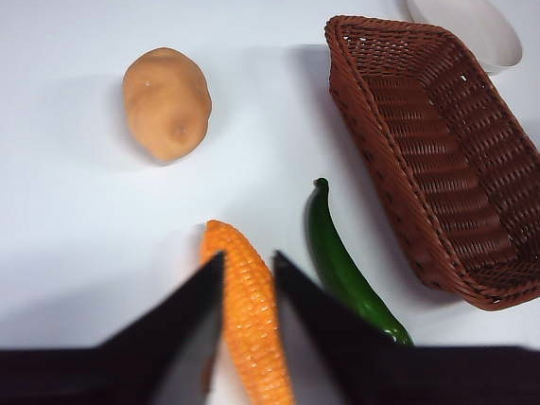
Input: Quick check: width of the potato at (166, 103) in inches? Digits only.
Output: 2.5
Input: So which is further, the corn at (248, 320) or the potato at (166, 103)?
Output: potato
